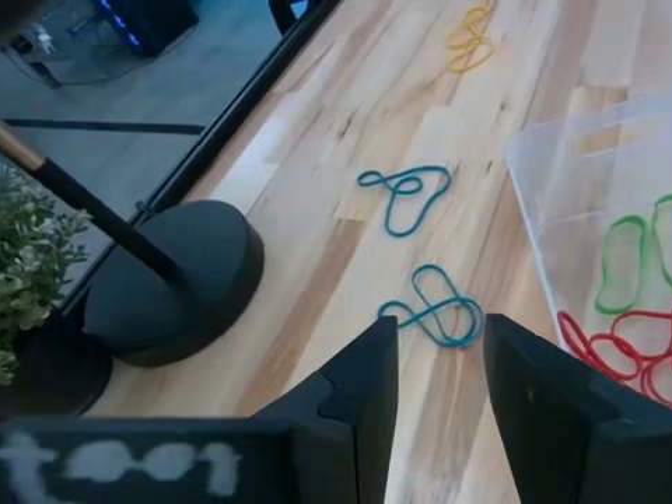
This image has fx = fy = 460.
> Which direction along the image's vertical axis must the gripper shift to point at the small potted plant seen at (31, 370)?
down
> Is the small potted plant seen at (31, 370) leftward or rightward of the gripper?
left
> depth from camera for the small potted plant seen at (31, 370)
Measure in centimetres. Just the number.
29.6
